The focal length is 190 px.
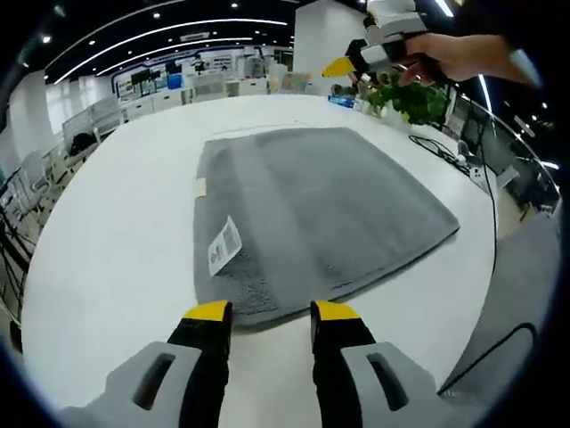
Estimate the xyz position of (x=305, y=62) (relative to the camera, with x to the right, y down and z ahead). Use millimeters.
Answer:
(502, -3023, 2769)

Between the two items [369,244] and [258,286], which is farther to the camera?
[369,244]

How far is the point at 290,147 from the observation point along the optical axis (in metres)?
0.349

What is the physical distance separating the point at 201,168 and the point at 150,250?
16.1 cm

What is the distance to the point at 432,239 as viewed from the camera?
0.644 ft

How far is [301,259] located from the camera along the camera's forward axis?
0.561 feet

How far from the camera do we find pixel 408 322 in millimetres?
122

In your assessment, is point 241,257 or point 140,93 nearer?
point 241,257

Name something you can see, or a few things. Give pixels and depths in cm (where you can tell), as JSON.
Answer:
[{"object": "grey towel", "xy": [312, 214], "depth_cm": 21.6}, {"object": "white table", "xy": [116, 232]}]

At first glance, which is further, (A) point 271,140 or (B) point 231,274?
(A) point 271,140

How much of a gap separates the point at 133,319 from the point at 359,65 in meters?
0.386

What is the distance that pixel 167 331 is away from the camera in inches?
4.31

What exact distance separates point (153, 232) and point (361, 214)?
0.817 feet

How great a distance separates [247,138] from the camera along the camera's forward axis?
37.0cm

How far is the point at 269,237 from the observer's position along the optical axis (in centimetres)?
18.7

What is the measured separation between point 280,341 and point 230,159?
279 mm

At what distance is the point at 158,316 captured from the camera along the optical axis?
11.6 cm

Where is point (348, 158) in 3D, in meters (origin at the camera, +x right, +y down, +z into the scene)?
(0.133, -0.114, 0.338)
